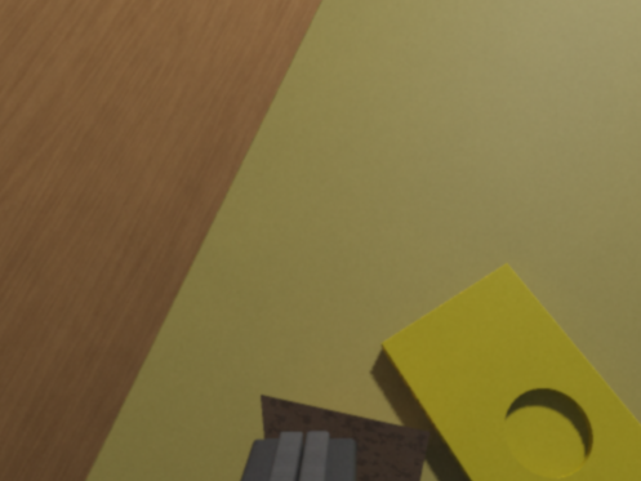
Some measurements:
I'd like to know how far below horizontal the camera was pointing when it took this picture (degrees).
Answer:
63°
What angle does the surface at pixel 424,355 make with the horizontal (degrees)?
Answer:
0°
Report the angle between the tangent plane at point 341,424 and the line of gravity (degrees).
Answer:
34°
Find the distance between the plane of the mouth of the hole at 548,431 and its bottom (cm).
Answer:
0.6 cm
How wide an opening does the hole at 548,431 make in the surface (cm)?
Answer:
3.7 cm
